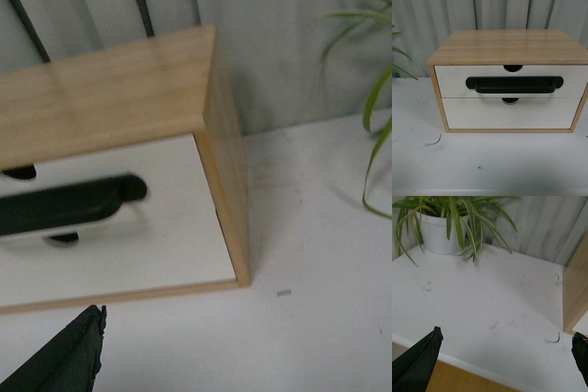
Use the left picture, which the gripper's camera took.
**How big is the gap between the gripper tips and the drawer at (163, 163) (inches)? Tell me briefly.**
Around 9.0 in, I'd say.

